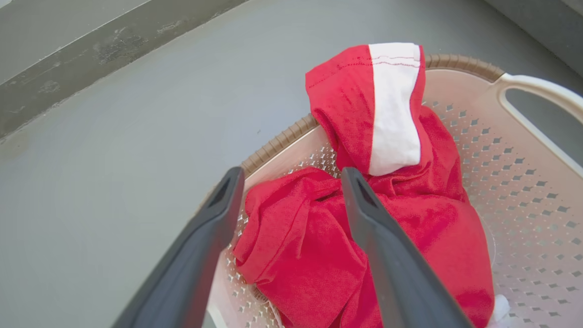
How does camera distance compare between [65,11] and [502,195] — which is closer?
[502,195]

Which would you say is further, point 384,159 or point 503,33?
point 503,33

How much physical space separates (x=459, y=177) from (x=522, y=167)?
51mm

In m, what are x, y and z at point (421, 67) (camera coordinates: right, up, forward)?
(0.103, 0.076, 0.193)

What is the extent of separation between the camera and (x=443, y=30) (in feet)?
1.306

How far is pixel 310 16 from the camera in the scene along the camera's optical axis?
0.431 metres

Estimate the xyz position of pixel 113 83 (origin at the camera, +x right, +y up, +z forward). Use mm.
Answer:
(-319, 145, 417)

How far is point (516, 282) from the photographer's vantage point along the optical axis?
225 millimetres

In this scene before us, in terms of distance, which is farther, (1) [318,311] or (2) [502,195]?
(2) [502,195]

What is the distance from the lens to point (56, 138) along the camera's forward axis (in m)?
0.389

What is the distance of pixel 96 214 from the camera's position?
0.339m

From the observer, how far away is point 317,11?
43.3cm

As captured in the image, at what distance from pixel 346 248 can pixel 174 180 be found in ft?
0.853

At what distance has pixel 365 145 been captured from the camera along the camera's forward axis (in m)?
0.206

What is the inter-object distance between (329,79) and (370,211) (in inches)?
5.74

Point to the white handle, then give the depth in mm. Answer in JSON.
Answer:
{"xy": [546, 92], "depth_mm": 175}

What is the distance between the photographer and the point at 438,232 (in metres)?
0.215

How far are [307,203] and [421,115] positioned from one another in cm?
13.7
